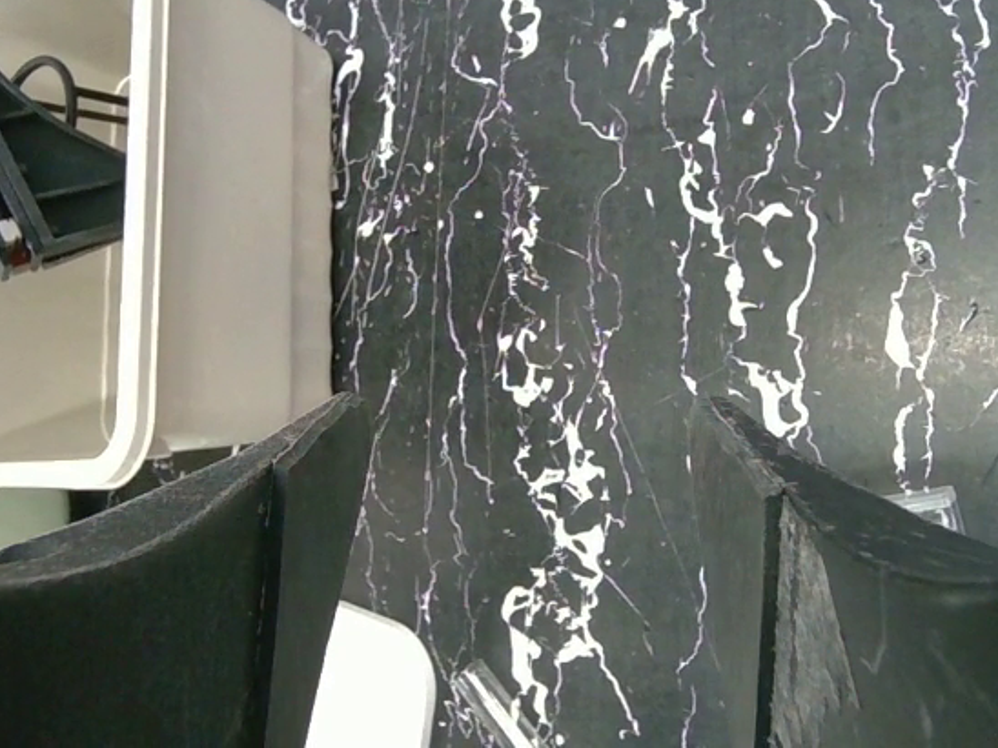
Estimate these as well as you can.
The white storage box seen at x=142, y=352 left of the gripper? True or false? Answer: true
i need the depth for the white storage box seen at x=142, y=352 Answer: 34.2 centimetres
